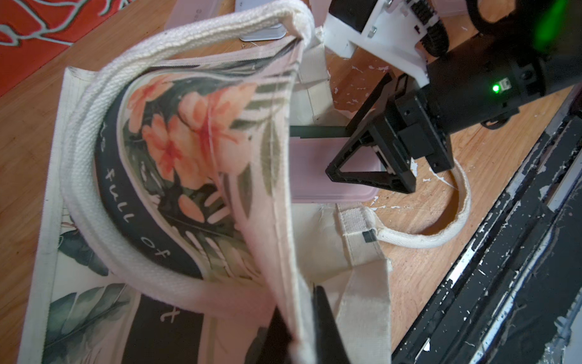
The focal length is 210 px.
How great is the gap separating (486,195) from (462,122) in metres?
0.195

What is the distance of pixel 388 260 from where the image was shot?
0.213 meters

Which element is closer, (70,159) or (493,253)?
(70,159)

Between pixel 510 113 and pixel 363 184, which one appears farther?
pixel 363 184

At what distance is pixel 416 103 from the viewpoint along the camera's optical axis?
0.486 ft

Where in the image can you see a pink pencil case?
(313, 171)

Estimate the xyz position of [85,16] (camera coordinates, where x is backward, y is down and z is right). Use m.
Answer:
(-0.422, -0.301, -0.397)

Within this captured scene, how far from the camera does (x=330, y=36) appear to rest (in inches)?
6.87

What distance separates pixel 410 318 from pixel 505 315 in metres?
0.110

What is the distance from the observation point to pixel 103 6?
0.430 m

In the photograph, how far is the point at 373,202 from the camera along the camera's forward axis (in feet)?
0.942

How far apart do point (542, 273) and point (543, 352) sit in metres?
0.081

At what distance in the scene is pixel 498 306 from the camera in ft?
0.805

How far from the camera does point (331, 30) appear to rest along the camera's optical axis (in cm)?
17.1

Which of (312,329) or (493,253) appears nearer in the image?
(312,329)

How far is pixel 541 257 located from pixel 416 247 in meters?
0.152

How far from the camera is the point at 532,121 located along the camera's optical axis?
0.297 m

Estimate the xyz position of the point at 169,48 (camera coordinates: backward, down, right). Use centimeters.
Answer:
(-14.1, -8.2, -7.9)
